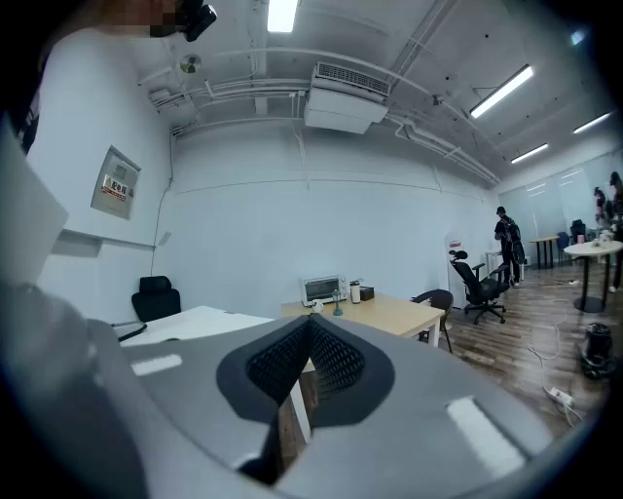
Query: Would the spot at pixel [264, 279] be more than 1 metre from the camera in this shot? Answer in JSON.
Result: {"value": true}
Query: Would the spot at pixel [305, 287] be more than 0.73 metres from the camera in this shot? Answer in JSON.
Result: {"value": true}
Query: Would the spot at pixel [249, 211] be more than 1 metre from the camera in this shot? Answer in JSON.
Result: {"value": true}
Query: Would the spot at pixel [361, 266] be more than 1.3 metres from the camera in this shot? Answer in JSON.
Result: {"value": true}
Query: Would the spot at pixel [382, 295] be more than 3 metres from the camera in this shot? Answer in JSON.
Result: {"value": false}
